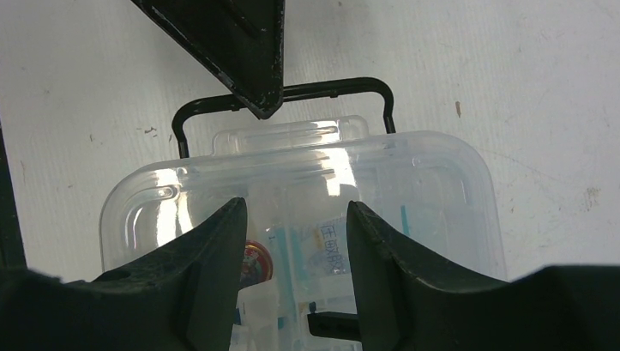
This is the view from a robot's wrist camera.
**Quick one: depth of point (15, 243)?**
27.3 cm from the camera.

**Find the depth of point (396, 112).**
I'd estimate 28.8 cm.

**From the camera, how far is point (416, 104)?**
Estimated at 28.9 cm.

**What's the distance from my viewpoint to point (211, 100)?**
Maybe 27.8 cm.

